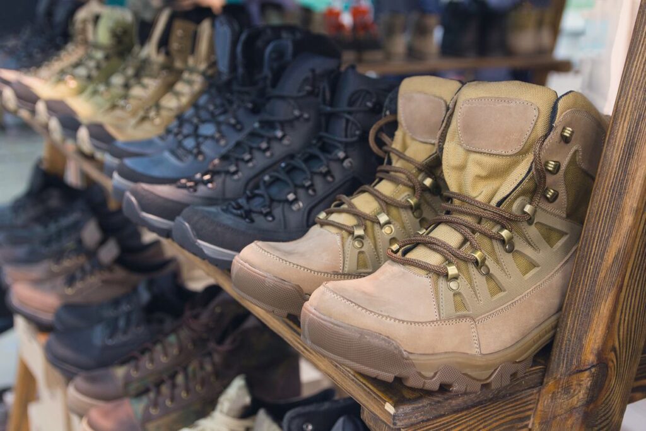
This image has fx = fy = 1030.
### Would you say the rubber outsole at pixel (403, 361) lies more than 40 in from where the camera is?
No.

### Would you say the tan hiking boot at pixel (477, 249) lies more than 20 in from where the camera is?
Yes.

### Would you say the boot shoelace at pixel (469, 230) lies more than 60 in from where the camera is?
No.

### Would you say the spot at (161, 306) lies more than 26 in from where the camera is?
Yes.

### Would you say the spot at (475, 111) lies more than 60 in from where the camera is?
No.

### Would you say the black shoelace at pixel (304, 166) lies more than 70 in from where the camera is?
No.

